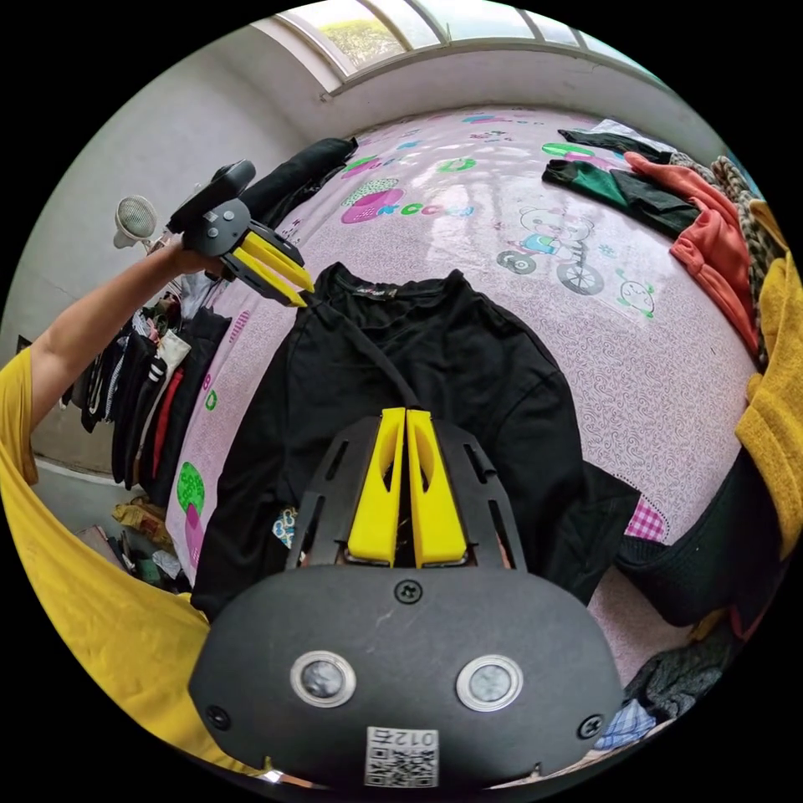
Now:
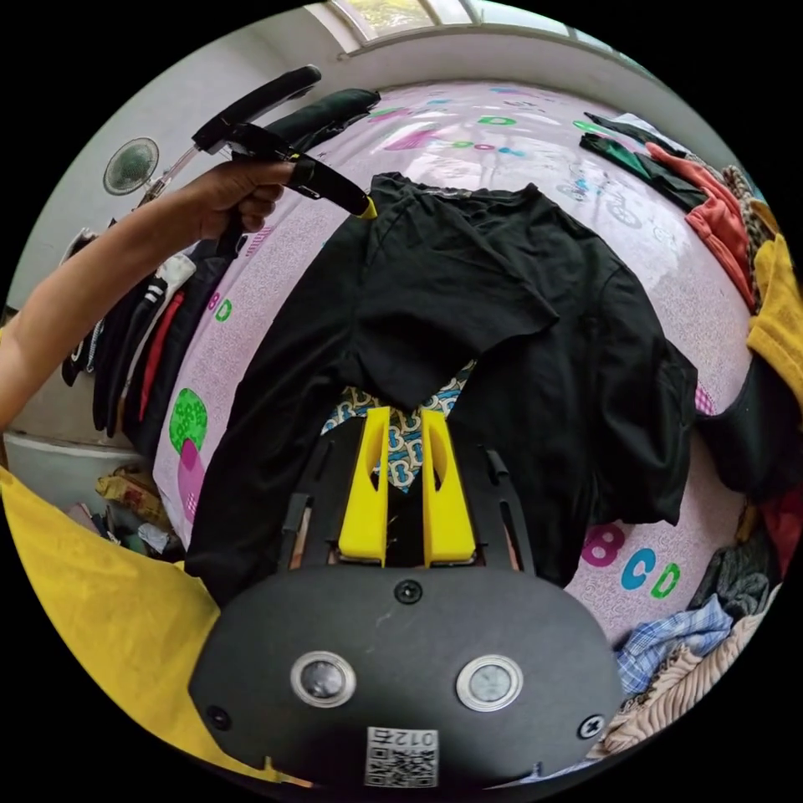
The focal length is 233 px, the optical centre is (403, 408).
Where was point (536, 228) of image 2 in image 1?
[452, 334]
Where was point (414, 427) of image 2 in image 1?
hidden
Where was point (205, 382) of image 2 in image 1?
[201, 460]
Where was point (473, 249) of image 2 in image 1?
[382, 374]
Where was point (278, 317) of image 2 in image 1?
[242, 427]
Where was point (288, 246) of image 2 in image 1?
[256, 344]
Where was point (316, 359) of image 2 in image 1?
[267, 471]
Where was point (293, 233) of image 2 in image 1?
[259, 330]
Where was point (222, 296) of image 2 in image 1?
[212, 380]
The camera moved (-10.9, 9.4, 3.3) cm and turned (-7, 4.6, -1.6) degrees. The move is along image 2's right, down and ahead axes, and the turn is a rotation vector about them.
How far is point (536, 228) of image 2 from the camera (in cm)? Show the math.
Match in image 1: (452, 334)
Lens distortion: too large to triangulate
Depth ~ 18.3 cm
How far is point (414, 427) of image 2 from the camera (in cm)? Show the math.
Match in image 1: hidden, so can't triangulate
Depth ~ 19.4 cm
